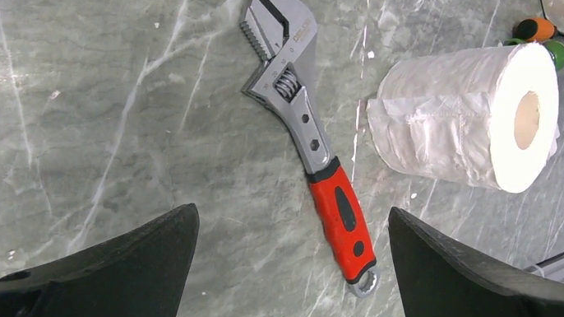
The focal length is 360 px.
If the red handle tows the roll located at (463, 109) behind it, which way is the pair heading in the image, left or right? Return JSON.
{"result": "left"}
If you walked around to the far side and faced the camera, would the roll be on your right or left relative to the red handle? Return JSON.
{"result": "left"}
